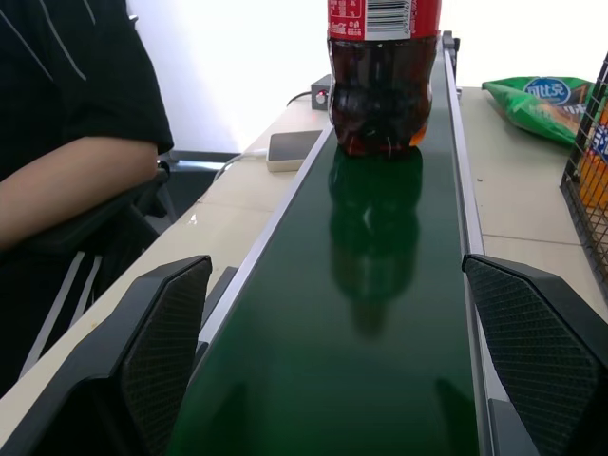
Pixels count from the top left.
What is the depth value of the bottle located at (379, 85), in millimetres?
approx. 200 mm
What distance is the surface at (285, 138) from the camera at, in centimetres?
approx. 42.6 cm
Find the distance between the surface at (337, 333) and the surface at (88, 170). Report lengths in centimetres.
approx. 45.9 cm
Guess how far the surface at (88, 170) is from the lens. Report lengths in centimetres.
approx. 46.9 cm
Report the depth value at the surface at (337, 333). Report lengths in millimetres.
approx. 123 mm
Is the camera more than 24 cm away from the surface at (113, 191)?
yep
